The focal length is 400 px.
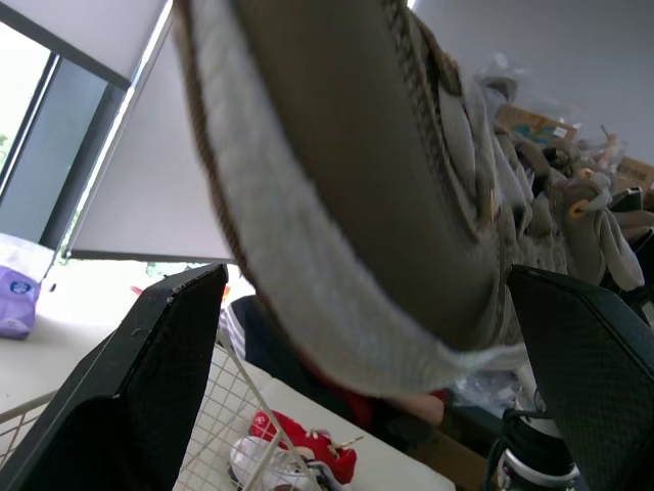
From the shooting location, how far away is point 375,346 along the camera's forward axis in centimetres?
8.0

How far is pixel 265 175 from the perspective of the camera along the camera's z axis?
0.07 m

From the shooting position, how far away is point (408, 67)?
3.36 inches

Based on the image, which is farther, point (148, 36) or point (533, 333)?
point (148, 36)

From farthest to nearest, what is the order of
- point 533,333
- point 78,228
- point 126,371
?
point 78,228 → point 533,333 → point 126,371

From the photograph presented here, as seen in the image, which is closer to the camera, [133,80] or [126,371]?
[126,371]

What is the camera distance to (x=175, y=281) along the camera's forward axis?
8.3cm

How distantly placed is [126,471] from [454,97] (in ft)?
0.35

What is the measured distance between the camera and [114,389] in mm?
58

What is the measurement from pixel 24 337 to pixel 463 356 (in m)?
0.64

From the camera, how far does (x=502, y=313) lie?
10.4 cm

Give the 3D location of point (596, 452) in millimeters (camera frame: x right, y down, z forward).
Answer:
(47, 36, 70)

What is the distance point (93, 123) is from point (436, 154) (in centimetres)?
108.5

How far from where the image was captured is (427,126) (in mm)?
88

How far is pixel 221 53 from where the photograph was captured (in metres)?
0.07

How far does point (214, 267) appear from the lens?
92mm

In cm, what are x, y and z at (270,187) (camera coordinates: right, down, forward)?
(-1.1, -1.1, 7.5)

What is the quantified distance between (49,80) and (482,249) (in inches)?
44.14

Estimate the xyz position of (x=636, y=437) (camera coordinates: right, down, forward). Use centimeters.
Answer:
(4.8, 2.9, 6.2)

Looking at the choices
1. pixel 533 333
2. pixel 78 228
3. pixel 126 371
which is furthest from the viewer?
pixel 78 228

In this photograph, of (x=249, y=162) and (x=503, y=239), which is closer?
(x=249, y=162)

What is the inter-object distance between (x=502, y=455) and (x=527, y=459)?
2.8 cm

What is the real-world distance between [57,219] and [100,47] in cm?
41.9
